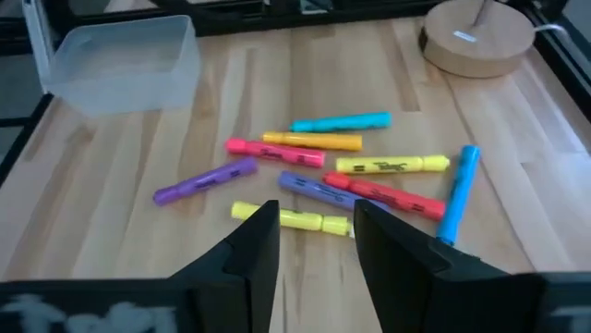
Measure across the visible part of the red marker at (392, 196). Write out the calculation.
True size ≈ 12.4 cm
Opposite edges: (323, 175), (443, 212)
Size in the image = √((443 − 323)² + (212 − 175)²) = 126 px
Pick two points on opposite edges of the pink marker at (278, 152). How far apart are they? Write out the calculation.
True size ≈ 11.9 cm
Opposite edges: (225, 145), (323, 159)
Size in the image = √((323 − 225)² + (159 − 145)²) = 99 px
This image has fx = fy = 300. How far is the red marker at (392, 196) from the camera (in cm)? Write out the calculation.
Distance from the camera = focal length × true size / size in the image = 300 × 12.4 / 126 = 29.5 cm
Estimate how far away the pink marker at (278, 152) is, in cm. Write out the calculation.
Distance from the camera = focal length × true size / size in the image = 300 × 11.9 / 99 = 36.1 cm
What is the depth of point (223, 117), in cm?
40.5
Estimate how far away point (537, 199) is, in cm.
30.3
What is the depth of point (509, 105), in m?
0.370
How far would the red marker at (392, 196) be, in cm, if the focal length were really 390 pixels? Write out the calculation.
Distance from the camera = focal length × true size / size in the image = 390 × 12.4 / 126 = 38.4 cm
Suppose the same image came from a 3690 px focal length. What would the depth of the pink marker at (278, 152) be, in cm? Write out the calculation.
Distance from the camera = focal length × true size / size in the image = 3690 × 11.9 / 99 = 443.5 cm
